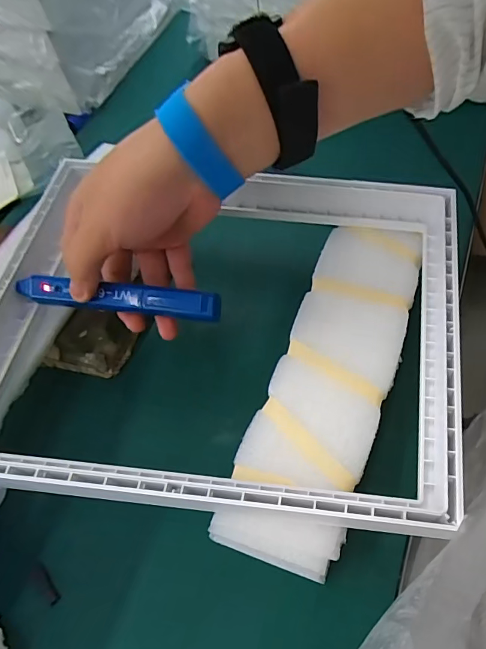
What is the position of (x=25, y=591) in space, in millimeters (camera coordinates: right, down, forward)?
(-141, 178, 267)

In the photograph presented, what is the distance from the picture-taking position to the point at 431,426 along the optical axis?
0.248 metres

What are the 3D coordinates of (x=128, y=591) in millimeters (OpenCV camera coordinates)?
(-77, 182, 263)

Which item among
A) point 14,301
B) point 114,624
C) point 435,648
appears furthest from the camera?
point 14,301

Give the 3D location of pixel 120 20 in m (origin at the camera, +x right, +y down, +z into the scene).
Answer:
(-0.119, -0.314, 0.607)

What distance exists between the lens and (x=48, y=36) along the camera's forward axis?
0.533 meters

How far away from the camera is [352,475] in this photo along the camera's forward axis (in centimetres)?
24.3

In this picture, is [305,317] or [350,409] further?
[305,317]

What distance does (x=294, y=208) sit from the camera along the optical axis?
0.386 m

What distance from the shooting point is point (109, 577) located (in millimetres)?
268

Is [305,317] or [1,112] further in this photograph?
[1,112]

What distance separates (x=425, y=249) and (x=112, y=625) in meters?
0.358

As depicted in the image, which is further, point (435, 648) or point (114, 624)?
point (114, 624)

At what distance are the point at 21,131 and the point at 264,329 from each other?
1.198 ft

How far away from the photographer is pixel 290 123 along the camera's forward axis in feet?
0.927

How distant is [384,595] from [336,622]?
3.7 cm

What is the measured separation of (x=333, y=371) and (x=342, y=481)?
82mm

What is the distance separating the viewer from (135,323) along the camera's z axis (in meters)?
0.341

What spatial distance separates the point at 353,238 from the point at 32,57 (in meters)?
0.382

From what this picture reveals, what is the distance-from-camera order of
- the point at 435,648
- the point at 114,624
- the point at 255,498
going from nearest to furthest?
the point at 435,648
the point at 255,498
the point at 114,624

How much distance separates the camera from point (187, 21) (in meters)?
0.600

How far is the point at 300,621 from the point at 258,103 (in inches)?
12.28

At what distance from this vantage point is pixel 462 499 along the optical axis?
19.6cm
